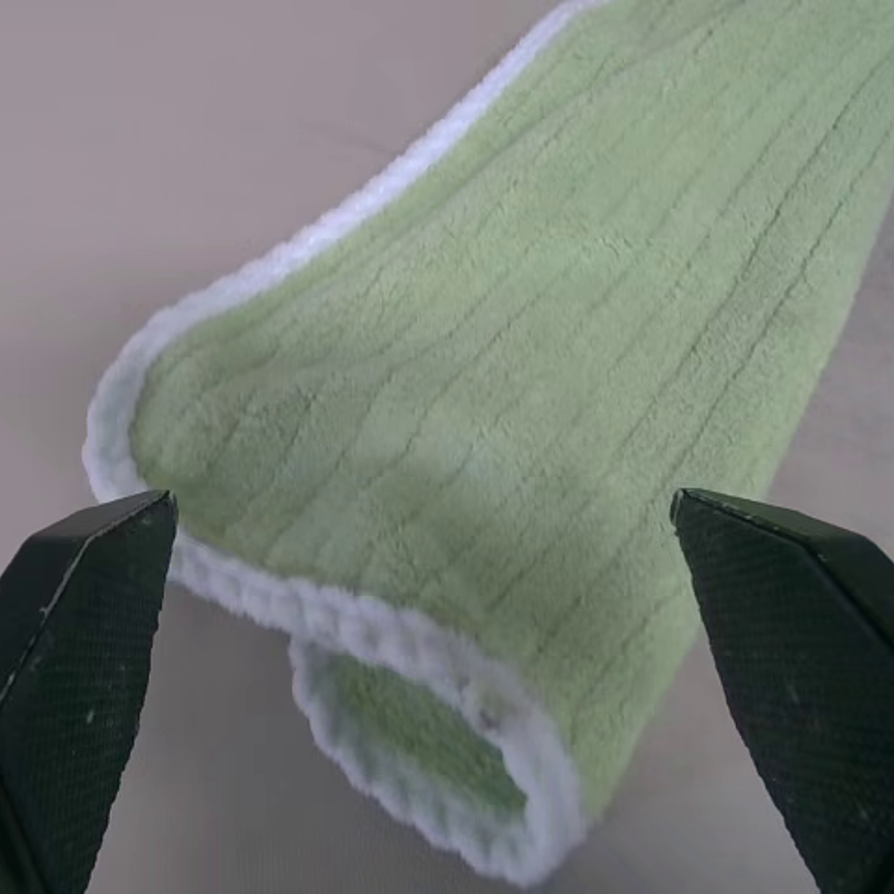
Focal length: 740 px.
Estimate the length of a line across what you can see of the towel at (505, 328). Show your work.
Actual size ≈ 12.8 cm
Edge pixels: (308, 227), (773, 467)
Apparent size = √((773 − 308)² + (467 − 227)²) = 523 px
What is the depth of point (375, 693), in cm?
12.8
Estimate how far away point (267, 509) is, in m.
0.14
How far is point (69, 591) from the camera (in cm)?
6.8
